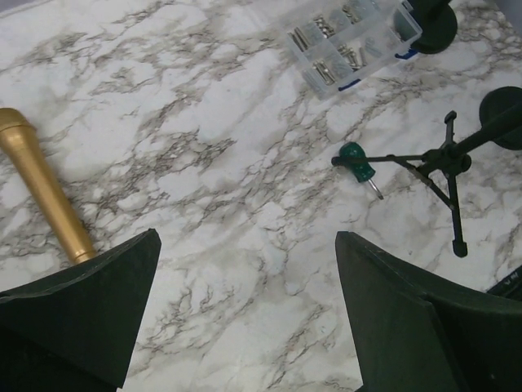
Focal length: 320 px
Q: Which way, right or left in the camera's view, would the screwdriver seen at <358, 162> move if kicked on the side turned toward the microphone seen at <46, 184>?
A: right
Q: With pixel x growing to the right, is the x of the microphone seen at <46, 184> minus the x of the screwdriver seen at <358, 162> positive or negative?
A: negative
